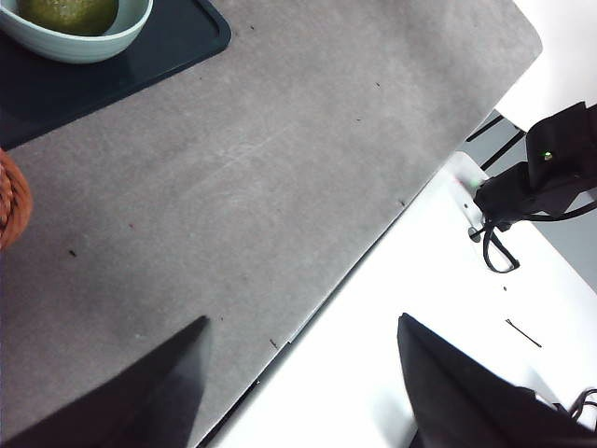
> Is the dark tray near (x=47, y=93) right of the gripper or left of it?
Left.
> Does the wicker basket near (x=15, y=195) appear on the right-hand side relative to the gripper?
No.
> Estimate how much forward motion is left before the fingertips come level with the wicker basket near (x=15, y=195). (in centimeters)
11.6 centimeters.
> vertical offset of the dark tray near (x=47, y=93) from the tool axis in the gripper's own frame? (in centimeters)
Up: 5.1 centimeters.
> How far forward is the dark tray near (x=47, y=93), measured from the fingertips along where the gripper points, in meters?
0.228 meters.
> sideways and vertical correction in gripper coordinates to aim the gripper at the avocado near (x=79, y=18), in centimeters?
Left: 17.5 centimeters, up: 10.5 centimeters.
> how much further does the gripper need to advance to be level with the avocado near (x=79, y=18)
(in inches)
10.1 inches.
